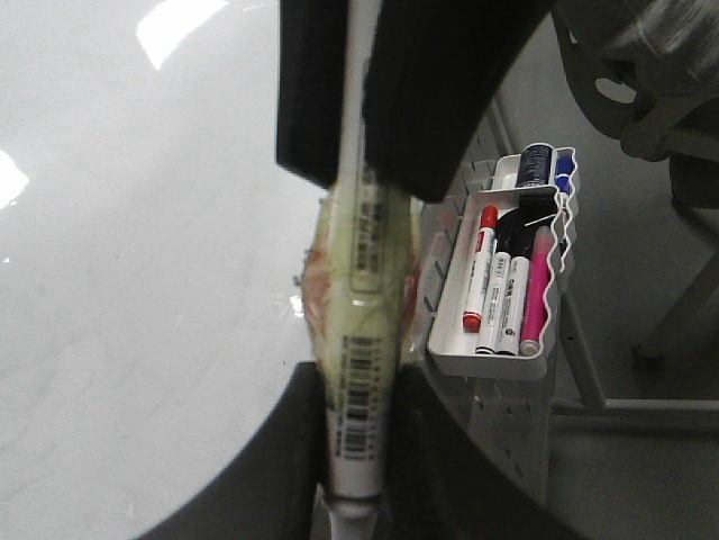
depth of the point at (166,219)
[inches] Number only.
10.0
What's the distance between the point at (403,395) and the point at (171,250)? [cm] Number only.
17.6
